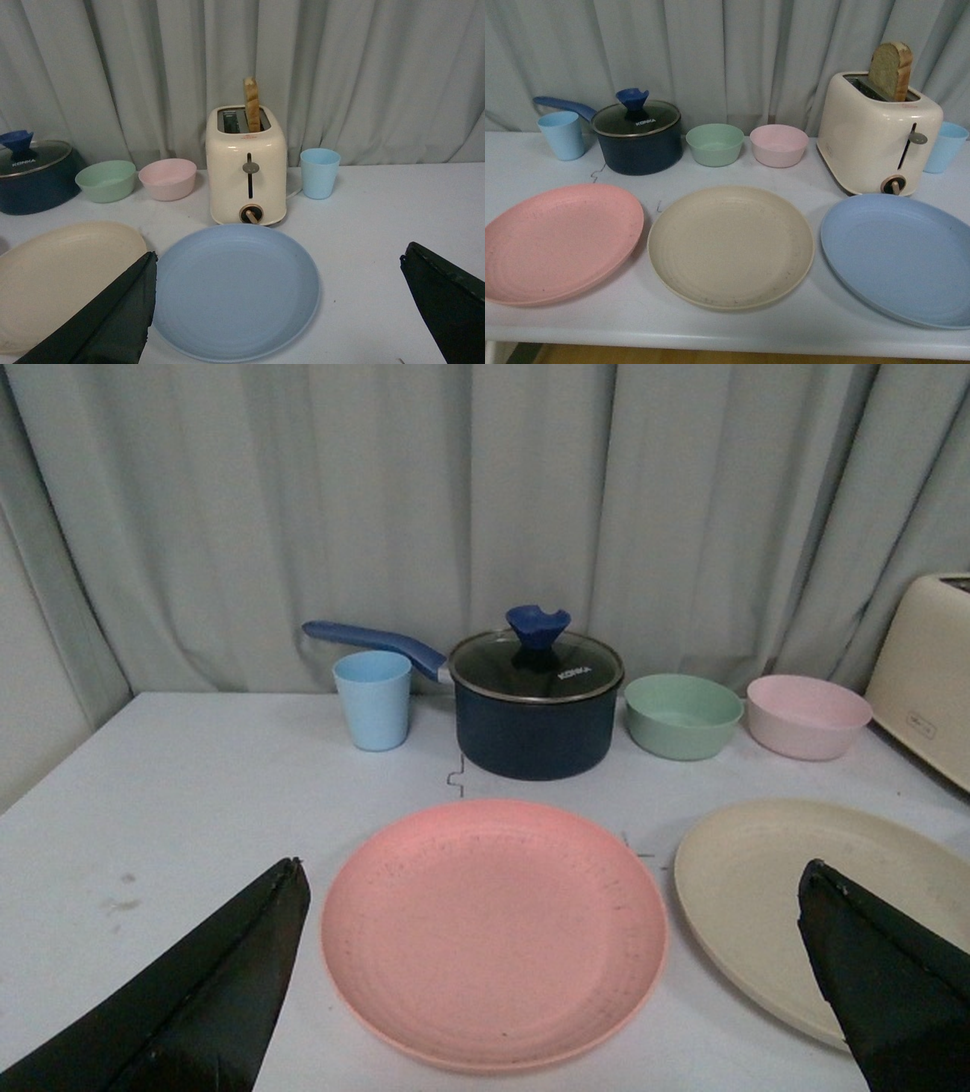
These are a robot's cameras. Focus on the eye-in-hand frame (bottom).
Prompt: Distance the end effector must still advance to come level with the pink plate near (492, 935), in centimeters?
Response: 21.7 centimeters.

